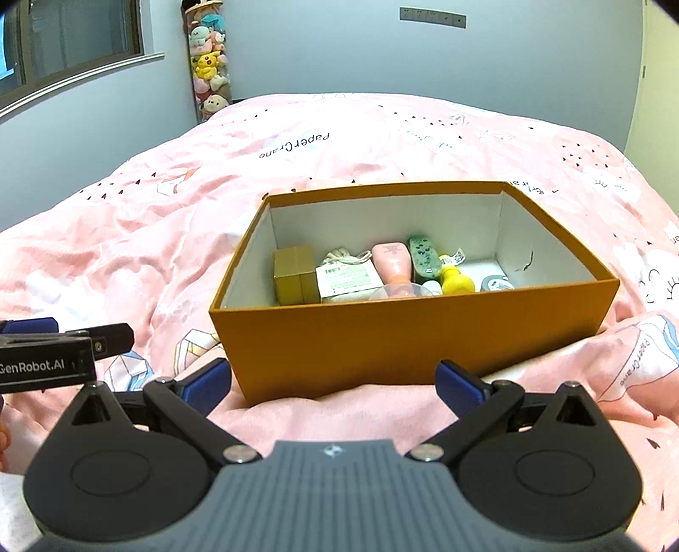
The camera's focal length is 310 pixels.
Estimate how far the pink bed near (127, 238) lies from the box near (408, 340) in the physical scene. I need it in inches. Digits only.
16.4

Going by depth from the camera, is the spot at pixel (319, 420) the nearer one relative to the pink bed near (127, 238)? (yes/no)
yes

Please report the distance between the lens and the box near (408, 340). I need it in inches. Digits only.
7.4

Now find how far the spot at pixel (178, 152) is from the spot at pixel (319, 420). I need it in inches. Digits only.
30.3

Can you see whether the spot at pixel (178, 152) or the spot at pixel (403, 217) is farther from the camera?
spot at pixel (178, 152)

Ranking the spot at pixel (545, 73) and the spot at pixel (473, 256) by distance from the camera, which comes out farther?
spot at pixel (545, 73)

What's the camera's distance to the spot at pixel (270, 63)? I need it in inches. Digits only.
69.2

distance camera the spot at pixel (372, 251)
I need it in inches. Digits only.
14.9

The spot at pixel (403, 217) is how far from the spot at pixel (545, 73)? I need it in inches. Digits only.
85.1

